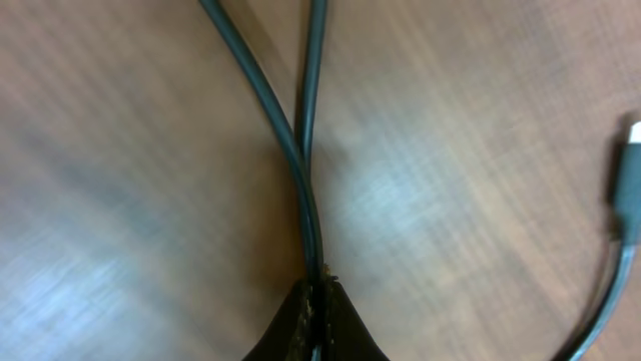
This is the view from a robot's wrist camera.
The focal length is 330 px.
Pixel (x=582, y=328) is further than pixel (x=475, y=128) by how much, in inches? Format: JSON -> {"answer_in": 1.0}
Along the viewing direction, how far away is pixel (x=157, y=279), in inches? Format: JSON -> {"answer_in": 3.6}
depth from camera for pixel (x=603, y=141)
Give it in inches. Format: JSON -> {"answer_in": 4.3}
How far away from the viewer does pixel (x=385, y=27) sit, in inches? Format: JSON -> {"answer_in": 3.5}
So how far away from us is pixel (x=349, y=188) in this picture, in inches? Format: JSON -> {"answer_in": 3.8}
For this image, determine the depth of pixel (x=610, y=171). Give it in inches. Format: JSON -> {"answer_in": 4.4}
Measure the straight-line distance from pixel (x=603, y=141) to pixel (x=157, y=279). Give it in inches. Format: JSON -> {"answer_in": 5.9}
